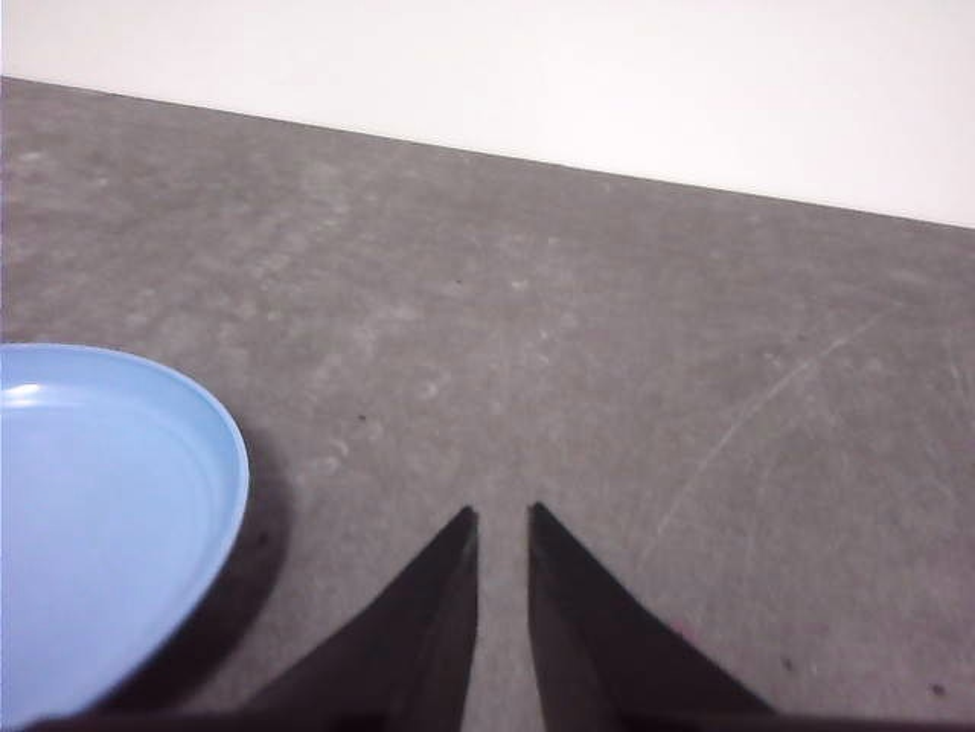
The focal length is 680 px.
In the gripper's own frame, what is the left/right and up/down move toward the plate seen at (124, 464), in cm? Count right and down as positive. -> [-15.3, 6.8]
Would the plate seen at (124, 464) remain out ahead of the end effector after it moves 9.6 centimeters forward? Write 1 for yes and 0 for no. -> 1
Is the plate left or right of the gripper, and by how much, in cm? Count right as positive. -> -15.3
